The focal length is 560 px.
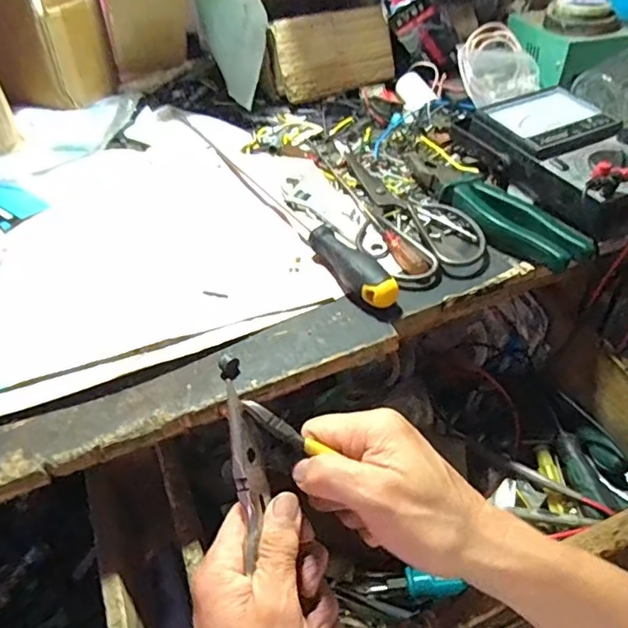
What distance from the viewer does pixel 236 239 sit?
0.498 metres

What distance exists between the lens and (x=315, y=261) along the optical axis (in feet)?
1.546

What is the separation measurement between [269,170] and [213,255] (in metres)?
0.136

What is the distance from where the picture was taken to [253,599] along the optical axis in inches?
11.26

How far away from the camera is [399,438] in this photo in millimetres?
310

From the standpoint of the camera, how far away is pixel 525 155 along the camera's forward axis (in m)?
0.505

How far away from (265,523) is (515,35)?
61.9 centimetres

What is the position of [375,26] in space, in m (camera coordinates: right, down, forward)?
(0.070, -0.326, 0.640)

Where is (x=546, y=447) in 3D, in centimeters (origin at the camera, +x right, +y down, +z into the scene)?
(21.3, 12.2, 51.7)

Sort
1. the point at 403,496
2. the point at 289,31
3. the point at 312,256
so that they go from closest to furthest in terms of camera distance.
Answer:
the point at 403,496, the point at 312,256, the point at 289,31

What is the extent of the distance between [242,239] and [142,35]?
12.15 inches

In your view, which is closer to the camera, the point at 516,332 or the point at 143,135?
the point at 516,332

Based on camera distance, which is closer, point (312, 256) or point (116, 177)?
point (312, 256)

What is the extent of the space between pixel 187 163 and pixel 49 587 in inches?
15.67

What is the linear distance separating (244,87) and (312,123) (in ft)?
0.323

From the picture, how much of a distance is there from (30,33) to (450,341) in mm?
561

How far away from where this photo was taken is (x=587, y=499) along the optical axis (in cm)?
46.0

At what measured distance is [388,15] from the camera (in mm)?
622

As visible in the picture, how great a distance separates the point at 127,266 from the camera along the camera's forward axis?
18.82 inches

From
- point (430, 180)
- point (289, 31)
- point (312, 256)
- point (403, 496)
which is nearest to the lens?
point (403, 496)

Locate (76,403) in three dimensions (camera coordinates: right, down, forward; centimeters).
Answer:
(-15.9, 6.0, 37.6)

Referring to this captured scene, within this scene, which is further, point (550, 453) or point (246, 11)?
point (246, 11)

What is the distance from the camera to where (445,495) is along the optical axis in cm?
29.1
